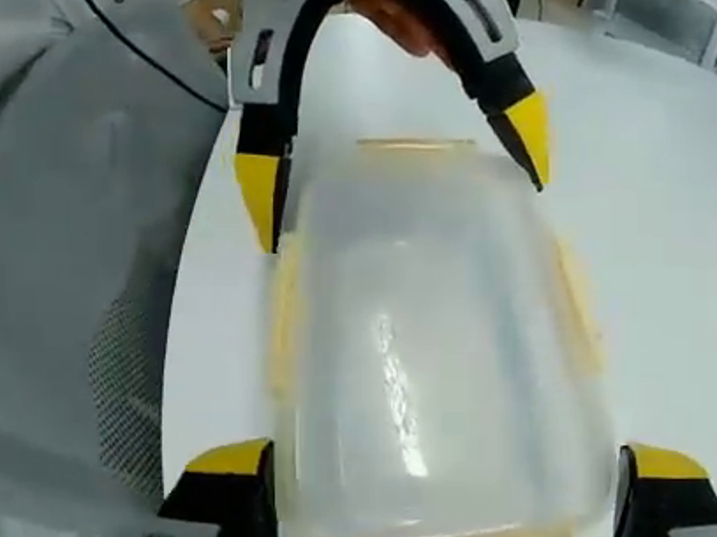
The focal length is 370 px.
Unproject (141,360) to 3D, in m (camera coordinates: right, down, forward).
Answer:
(-0.147, 0.059, 0.212)

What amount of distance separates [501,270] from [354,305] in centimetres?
7.8

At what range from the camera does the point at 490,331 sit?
6.66 inches

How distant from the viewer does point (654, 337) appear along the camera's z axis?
0.18 m

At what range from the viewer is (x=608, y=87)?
14.37 inches

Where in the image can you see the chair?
(16, 275)

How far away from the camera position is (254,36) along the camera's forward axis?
136mm

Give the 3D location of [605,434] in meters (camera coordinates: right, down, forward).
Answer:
(0.123, 0.089, 0.148)

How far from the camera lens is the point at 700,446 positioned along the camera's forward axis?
13.2 centimetres

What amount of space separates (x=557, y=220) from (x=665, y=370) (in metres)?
0.13

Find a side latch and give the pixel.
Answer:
(576, 301)

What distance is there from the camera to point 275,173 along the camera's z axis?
158 mm

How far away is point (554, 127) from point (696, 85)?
1.651 ft

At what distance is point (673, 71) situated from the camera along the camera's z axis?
441 mm

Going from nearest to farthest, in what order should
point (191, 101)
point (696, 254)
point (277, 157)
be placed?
point (277, 157), point (696, 254), point (191, 101)

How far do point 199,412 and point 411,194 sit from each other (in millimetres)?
171

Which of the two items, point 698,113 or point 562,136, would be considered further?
point 698,113

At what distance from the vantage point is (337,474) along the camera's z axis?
0.440 ft

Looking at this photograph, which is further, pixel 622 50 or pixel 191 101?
pixel 622 50
